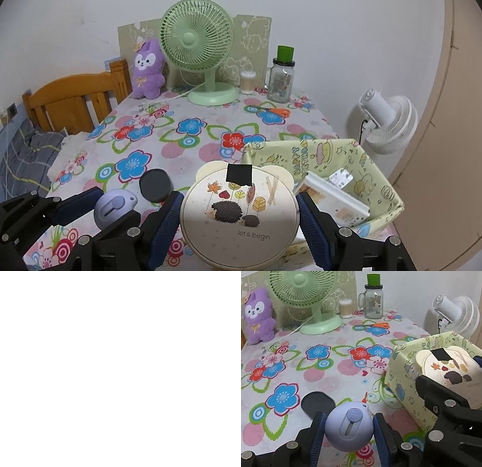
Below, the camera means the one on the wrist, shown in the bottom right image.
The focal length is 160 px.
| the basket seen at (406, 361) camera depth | 23 cm |
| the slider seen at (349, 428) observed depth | 11 cm |
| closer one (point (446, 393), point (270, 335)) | point (446, 393) |
